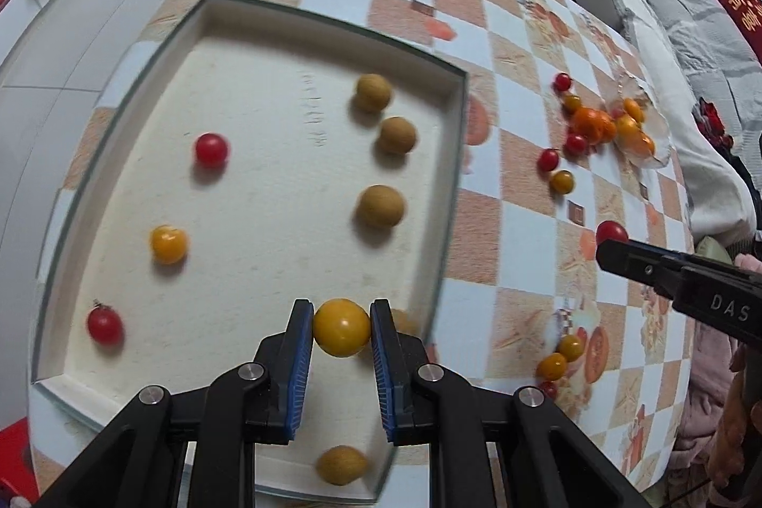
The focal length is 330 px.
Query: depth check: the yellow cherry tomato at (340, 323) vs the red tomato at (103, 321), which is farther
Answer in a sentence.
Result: I think the red tomato.
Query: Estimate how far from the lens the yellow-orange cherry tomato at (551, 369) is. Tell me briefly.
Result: About 7 inches from the camera.
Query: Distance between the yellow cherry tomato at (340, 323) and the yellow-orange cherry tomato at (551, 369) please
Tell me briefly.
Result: Straight line: 7 inches.
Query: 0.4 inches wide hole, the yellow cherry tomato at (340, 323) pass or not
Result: No.
